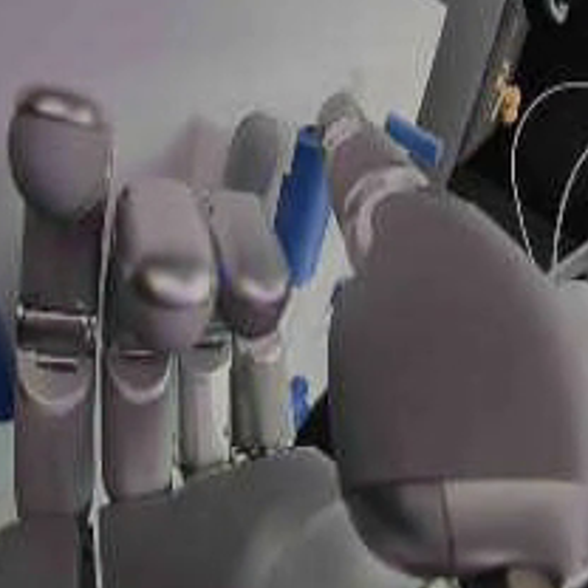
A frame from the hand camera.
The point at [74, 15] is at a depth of 0.07 metres.
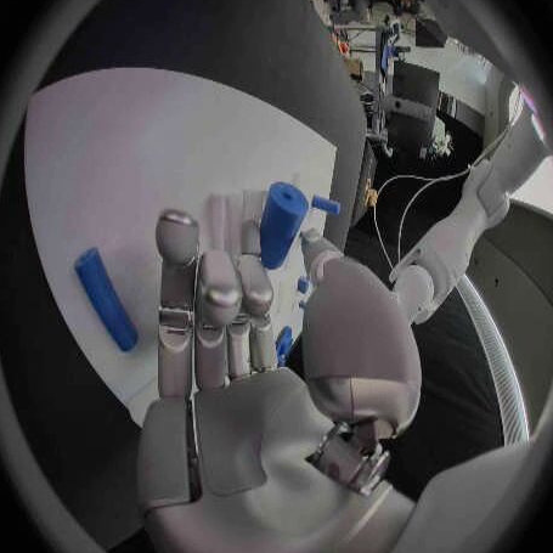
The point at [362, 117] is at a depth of 0.37 metres.
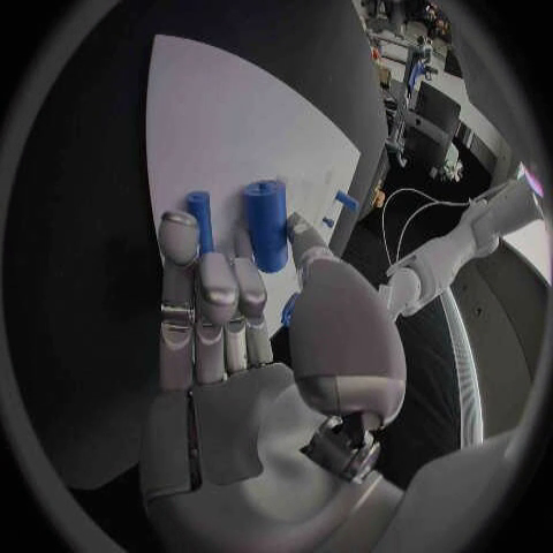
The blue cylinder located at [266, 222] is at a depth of 0.11 metres.
